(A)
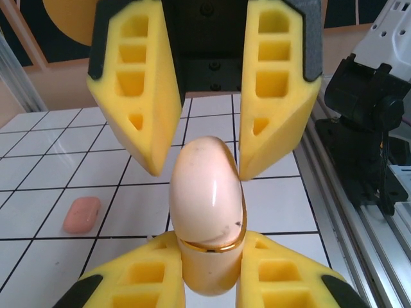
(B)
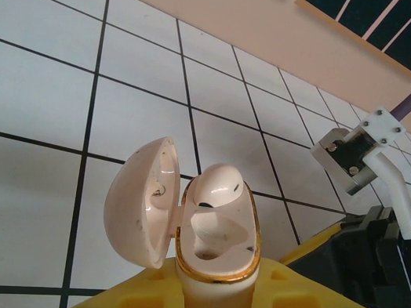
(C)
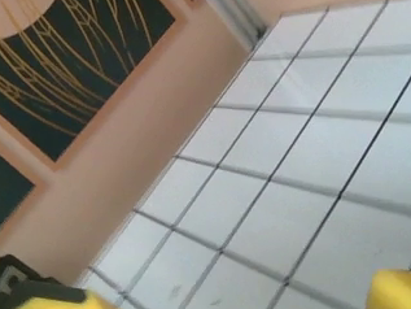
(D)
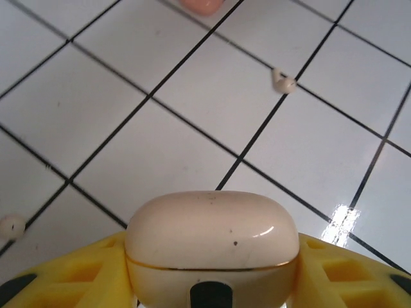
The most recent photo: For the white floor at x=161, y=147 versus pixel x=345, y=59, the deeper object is pixel x=345, y=59.
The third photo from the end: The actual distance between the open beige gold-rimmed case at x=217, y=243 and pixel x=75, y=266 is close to 129mm.
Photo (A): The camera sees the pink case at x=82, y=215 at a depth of 367mm.
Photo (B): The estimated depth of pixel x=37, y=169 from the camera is 204mm.
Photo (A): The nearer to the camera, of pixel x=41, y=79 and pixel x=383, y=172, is pixel x=383, y=172.
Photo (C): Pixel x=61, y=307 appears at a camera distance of 188mm.
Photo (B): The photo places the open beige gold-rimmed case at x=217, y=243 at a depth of 84mm.
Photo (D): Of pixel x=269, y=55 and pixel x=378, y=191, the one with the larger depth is pixel x=269, y=55.
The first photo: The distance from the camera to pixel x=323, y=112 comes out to 517mm.
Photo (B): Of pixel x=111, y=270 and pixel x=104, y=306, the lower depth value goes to pixel x=104, y=306.
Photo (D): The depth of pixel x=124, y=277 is 69mm.
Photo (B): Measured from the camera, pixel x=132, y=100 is 298mm away.
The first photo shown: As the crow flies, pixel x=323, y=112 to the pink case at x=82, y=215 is 479mm.
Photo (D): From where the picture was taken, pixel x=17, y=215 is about 189mm away.
